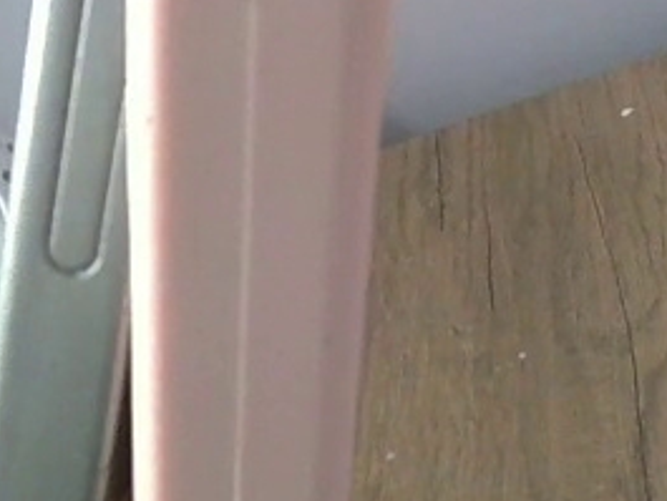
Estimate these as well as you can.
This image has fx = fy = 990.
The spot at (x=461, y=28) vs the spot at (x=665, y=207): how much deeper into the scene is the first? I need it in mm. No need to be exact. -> 180 mm.
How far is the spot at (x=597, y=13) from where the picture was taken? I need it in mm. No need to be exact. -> 671 mm.
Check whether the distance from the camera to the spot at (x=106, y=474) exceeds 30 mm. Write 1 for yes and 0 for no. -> 1
